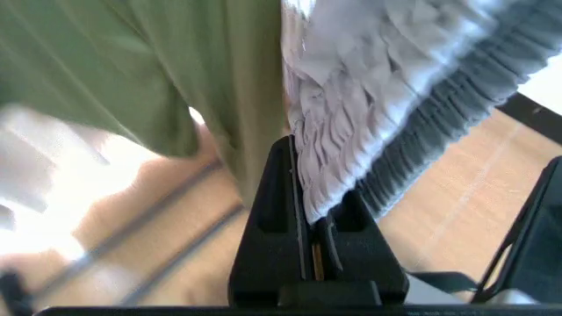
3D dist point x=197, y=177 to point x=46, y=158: 35cm.
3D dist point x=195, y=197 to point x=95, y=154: 27cm.
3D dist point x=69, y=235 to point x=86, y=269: 10cm.
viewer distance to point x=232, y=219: 78cm.
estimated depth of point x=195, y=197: 79cm.
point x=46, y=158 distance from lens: 60cm.
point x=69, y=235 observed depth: 71cm.
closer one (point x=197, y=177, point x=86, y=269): Point x=86, y=269.
